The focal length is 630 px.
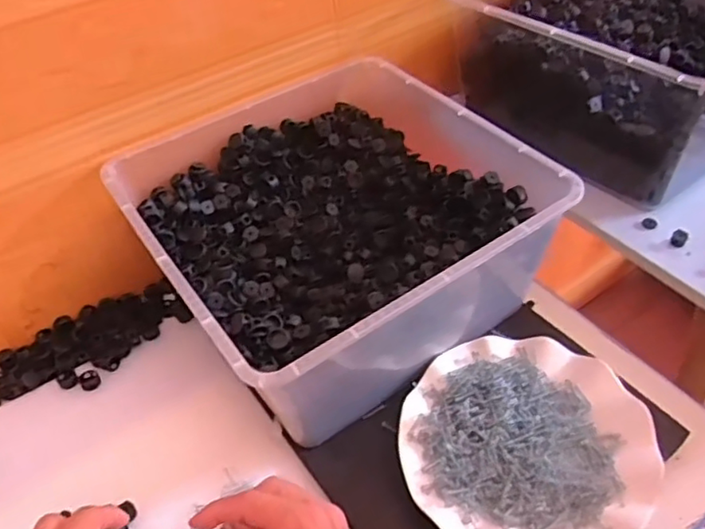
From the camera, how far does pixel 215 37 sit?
57.2cm

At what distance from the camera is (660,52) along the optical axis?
64.7cm

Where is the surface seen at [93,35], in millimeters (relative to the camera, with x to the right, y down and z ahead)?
(-217, -192, 535)

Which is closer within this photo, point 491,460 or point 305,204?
point 491,460

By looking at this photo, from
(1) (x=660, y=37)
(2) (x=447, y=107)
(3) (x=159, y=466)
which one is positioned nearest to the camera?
(3) (x=159, y=466)

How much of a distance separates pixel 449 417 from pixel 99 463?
0.290 meters

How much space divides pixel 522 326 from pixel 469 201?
0.410 feet

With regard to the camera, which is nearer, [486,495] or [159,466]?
[486,495]

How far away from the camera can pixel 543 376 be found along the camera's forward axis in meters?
0.507

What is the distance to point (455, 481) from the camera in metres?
0.449

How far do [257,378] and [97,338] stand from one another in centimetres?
28.9

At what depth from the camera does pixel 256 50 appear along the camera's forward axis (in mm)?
596

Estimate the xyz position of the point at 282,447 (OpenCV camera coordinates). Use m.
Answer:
(-0.057, 0.148, 0.513)

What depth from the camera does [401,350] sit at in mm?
523

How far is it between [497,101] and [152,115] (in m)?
0.452

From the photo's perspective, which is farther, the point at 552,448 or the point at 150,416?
the point at 150,416

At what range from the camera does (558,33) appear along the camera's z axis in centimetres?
55.3

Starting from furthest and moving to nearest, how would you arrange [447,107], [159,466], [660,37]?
[660,37] → [447,107] → [159,466]

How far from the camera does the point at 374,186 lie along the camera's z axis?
2.046ft

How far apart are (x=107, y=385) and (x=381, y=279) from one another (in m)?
0.267

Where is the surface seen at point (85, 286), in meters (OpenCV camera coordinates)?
(-0.264, 0.022, 0.633)

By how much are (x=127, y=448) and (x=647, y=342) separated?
39.75 inches

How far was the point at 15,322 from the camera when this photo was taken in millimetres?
605
